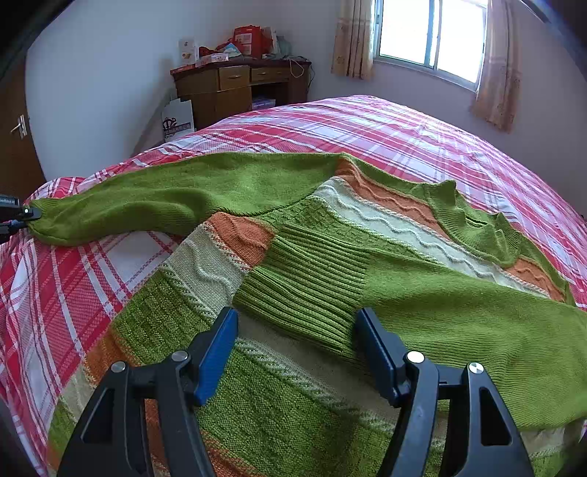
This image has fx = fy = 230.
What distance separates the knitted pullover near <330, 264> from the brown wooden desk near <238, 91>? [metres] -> Around 1.657 m.
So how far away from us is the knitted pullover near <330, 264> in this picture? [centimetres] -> Around 13.8 cm.
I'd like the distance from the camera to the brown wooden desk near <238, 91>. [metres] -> Around 1.259 m.
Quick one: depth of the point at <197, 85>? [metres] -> Around 1.164 m.
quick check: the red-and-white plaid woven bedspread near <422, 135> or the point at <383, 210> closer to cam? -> The point at <383, 210>.
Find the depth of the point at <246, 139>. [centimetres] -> Around 29.6 cm.
